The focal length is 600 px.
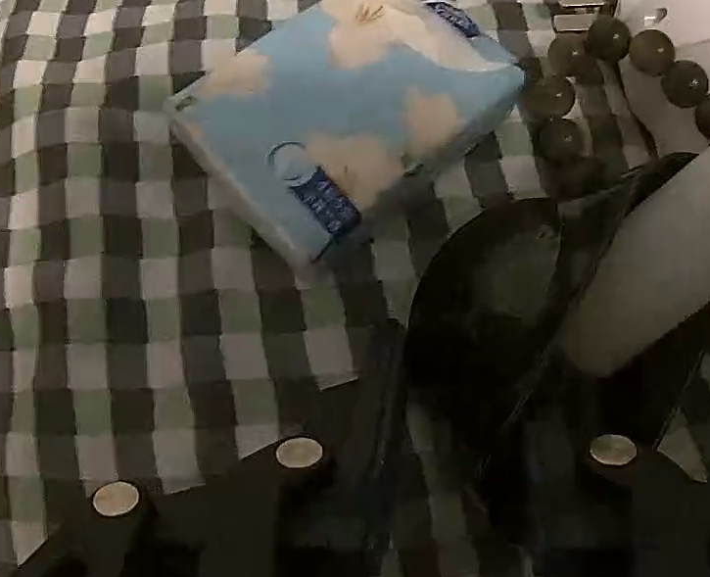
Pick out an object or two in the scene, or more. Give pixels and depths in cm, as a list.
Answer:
- dark glossy strap (493, 289): 10.9 cm
- checked cloth (32, 152): 14.1 cm

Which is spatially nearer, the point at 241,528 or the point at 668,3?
the point at 241,528

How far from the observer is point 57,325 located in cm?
12.9

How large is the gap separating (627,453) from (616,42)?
0.107 meters

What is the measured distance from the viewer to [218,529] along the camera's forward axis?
7.1 cm

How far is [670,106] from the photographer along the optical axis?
13.2cm

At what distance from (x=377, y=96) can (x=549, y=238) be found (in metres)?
0.053

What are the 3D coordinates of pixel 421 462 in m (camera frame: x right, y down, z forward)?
(0.013, 0.038, 0.126)

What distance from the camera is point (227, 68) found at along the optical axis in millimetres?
132

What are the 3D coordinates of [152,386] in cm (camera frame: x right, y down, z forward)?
(-4.5, 2.2, 12.7)

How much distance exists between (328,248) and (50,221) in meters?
0.072

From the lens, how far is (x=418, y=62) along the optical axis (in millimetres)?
133

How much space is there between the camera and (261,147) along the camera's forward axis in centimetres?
12.6

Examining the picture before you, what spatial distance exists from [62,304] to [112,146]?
42 mm

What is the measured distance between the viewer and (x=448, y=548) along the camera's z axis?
120 mm

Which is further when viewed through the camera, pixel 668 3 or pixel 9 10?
pixel 9 10

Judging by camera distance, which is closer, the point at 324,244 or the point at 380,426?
the point at 380,426

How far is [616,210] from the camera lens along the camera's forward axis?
0.101 metres
